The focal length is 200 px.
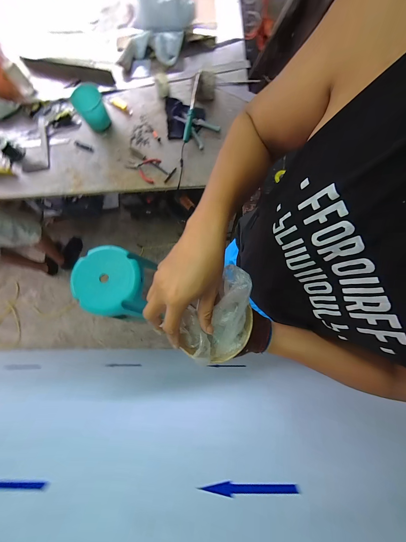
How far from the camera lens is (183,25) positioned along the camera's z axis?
3.181 ft

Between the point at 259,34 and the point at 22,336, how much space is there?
9.217 feet

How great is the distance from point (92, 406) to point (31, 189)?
2.940 ft

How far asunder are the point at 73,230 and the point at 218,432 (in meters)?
1.624

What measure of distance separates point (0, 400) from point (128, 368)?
53.4 cm

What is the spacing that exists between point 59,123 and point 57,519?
1.295m

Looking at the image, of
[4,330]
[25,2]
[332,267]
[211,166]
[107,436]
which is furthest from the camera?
[4,330]

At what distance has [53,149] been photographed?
0.873 m

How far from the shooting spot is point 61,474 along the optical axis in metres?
0.511

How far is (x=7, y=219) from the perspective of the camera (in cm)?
102.3

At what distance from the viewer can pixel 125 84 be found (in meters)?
0.969

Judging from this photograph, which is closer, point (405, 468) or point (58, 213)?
point (405, 468)

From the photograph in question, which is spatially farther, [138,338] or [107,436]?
[138,338]

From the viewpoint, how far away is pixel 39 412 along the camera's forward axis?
30.77 inches

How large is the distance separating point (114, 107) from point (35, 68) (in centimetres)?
47.8

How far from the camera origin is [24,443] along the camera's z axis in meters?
0.618

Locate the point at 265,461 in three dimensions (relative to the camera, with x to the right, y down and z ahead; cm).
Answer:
(16.5, 49.9, 53.5)

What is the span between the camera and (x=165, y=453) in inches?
21.89

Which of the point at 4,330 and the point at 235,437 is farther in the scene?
the point at 4,330

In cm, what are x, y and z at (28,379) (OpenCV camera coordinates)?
(-90.5, 56.1, 106.0)

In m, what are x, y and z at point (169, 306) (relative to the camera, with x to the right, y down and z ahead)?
(-0.040, 0.042, 0.243)

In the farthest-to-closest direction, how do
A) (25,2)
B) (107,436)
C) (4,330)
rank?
1. (4,330)
2. (25,2)
3. (107,436)

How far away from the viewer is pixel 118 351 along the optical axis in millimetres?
1367
